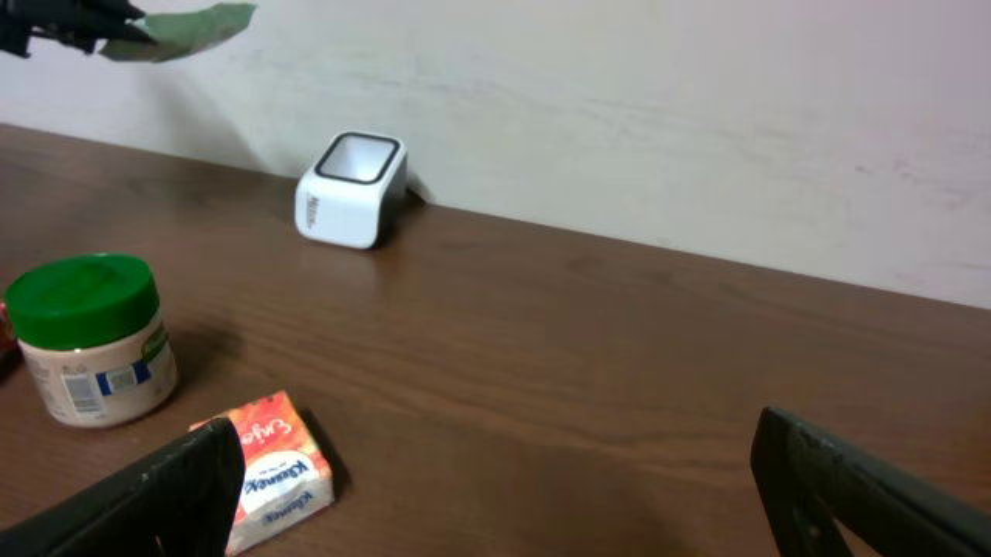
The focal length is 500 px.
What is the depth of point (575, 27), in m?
0.51
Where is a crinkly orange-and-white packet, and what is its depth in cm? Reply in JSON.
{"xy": [287, 492], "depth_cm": 23.5}
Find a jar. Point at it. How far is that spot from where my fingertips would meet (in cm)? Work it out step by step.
Where the fingertips would meet: at (489, 460), depth ~ 9.5 cm
Jar: at (81, 300), depth ~ 25.5 cm
Forward = object depth - fingertip depth = 25.5 - 9.5 = 16.0 cm
Right of the fingertips ~ -21.0 cm
Down from the fingertips ~ -2.2 cm
Total distance = sqrt(forward**2 + right**2 + down**2) = sqrt(16.0**2 + (-21.0)**2 + (-2.2)**2) = 26.5 cm
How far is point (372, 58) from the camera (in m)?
0.57
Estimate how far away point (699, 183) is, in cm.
56.2
